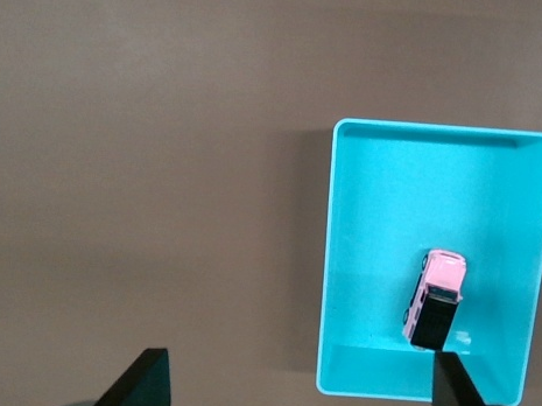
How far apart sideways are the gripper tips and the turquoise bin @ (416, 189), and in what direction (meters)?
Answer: 0.120 to the right
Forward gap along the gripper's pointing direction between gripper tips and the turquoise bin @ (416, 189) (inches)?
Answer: 16.6
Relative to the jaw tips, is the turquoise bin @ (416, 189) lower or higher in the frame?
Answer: higher
